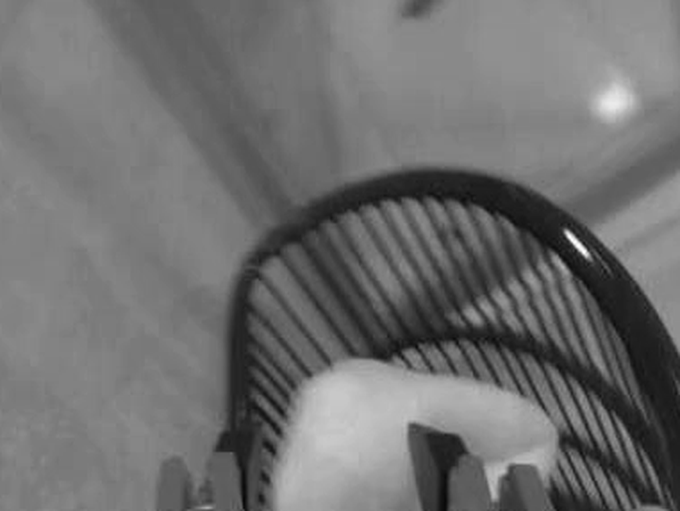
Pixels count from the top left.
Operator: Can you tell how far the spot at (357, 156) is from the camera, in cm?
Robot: Roughly 48.1 centimeters
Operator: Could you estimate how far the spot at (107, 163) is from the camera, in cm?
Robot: Roughly 32.7 centimeters
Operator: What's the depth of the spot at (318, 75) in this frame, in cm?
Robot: Roughly 44.4 centimeters
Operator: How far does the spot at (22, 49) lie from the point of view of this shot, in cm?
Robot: Roughly 29.3 centimeters
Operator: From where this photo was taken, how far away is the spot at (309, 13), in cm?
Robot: Roughly 42.2 centimeters
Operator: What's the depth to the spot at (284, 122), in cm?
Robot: Roughly 45.1 centimeters
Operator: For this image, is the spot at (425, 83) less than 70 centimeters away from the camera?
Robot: Yes
